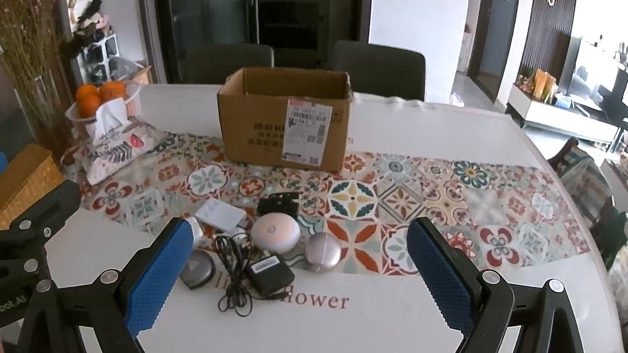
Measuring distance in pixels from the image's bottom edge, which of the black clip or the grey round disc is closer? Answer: the grey round disc
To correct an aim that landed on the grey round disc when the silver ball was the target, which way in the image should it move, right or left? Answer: right
